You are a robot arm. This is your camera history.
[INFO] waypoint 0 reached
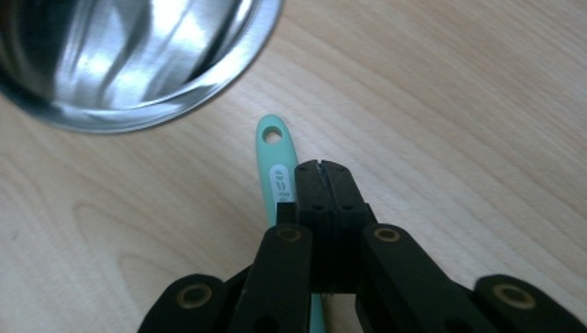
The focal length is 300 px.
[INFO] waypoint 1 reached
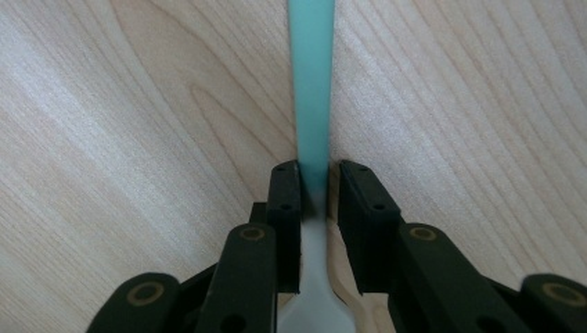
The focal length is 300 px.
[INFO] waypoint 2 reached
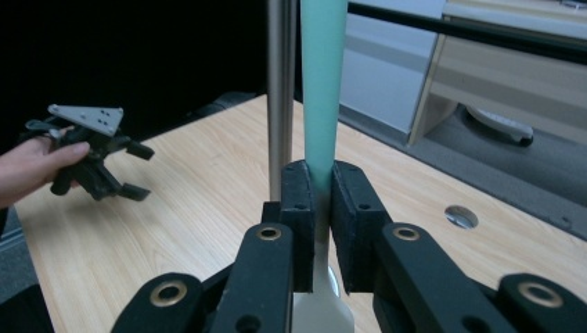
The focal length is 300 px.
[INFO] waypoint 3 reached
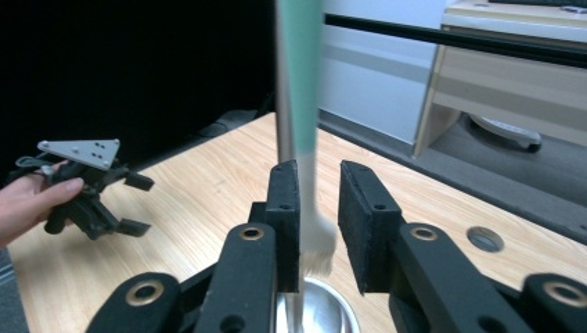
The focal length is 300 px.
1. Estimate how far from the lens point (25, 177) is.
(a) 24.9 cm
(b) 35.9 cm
b
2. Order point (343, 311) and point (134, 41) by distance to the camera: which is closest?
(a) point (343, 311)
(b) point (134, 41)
a
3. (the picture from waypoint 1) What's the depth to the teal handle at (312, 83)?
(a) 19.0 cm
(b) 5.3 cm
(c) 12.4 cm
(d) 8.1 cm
d
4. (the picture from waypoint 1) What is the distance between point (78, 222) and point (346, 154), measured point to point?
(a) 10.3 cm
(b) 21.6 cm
a
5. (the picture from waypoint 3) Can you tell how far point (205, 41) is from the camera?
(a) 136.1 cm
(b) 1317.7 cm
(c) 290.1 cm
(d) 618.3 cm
a
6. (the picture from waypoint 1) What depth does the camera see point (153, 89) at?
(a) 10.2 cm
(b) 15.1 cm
a
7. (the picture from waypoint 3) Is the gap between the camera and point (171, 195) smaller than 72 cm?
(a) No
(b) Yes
b
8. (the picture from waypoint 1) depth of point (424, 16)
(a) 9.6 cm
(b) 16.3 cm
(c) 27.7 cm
a
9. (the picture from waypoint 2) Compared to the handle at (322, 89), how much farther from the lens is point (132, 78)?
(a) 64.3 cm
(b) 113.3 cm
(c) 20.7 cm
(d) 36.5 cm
b
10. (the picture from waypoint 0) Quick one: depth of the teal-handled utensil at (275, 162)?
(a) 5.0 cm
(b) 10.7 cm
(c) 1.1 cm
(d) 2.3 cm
b
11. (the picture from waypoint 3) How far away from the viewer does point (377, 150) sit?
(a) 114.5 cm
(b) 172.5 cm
b
